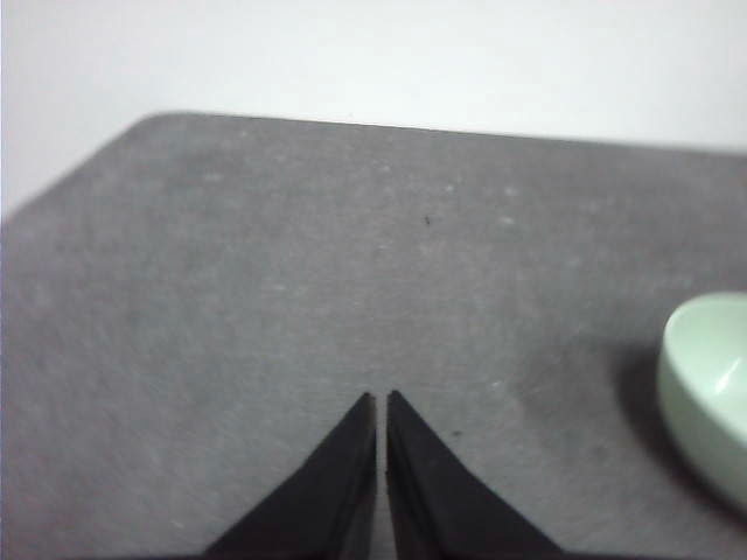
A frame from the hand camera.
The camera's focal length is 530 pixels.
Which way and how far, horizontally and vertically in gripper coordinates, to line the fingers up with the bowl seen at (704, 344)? Right 17.8 centimetres, then down 6.6 centimetres.
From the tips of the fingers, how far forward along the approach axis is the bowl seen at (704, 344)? 16.0 centimetres.
